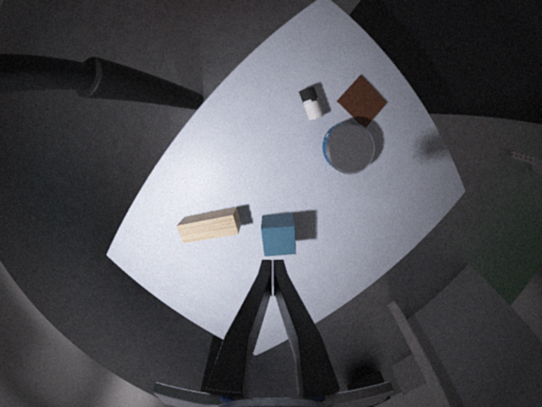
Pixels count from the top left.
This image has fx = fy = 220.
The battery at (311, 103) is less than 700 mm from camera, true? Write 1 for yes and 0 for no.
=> 1
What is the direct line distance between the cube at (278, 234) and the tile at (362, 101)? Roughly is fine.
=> 268 mm
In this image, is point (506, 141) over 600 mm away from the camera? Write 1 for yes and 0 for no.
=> 1
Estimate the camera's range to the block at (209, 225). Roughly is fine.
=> 360 mm
